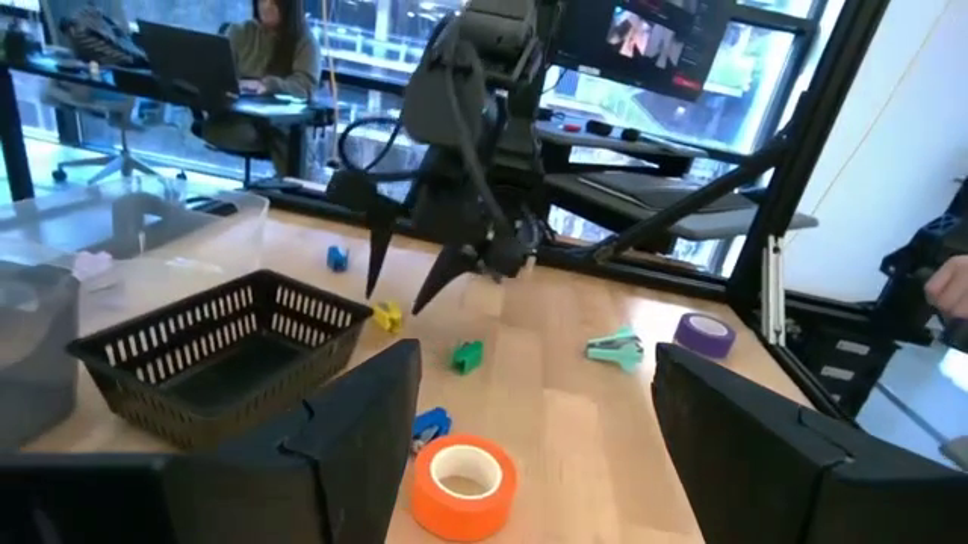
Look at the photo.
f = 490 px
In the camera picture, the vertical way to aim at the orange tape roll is down.
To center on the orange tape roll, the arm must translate left.
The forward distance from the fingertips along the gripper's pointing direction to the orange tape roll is 15.9 centimetres.
